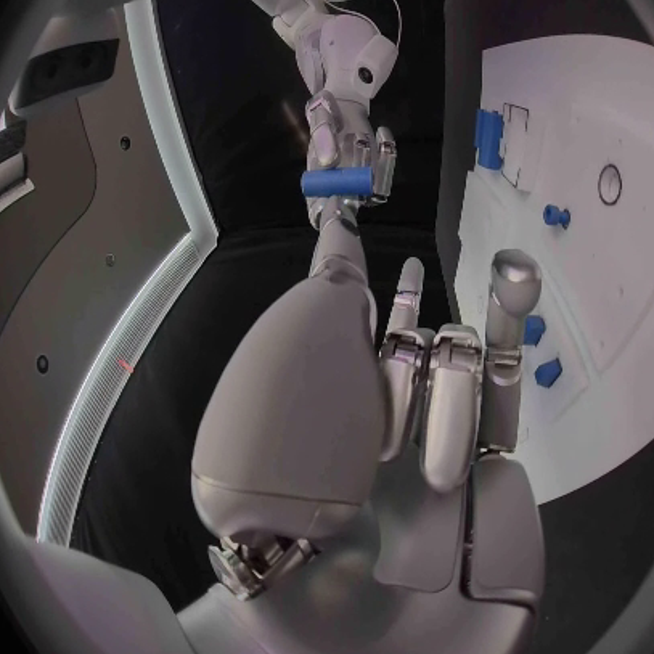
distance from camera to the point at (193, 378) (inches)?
35.4 in
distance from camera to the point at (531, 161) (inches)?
4.6 in
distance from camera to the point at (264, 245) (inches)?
52.7 in
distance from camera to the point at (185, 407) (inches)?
32.5 in
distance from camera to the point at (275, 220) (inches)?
53.7 in
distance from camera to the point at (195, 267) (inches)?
56.9 in
